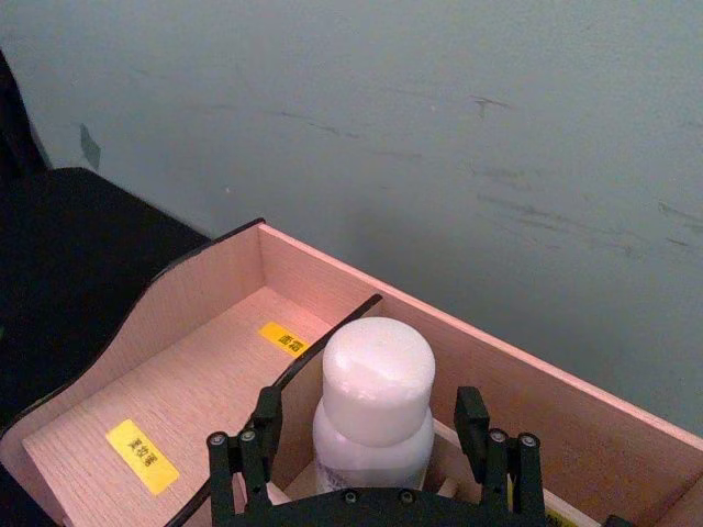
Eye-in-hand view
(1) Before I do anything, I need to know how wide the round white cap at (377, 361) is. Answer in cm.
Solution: The round white cap at (377, 361): about 3.3cm.
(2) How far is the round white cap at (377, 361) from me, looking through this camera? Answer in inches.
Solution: Around 5.1in.
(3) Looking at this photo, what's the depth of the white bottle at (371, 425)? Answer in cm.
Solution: 13.1cm, roughly.
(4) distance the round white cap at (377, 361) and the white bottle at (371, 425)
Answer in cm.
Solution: Straight line: 2.0cm.
